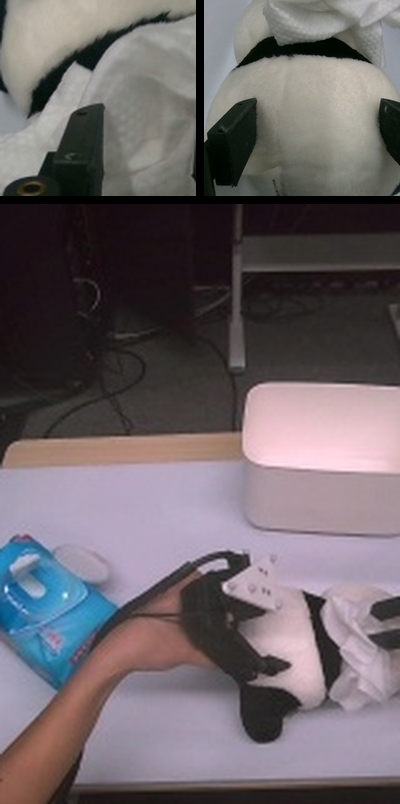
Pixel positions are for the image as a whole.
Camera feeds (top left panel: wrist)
Which lies at a shorter distance from the camera: the point at (x=70, y=136) or the point at (x=21, y=45)?
Answer: Looks like the point at (x=70, y=136).
In this photo, does the point at (x=102, y=31) lie less than 7 cm from the point the shot was taken from? Answer yes or no.
Answer: no
How far back from the lens is the point at (x=16, y=19)? (Unit: centimeters)
Answer: Maybe 17.1 cm.
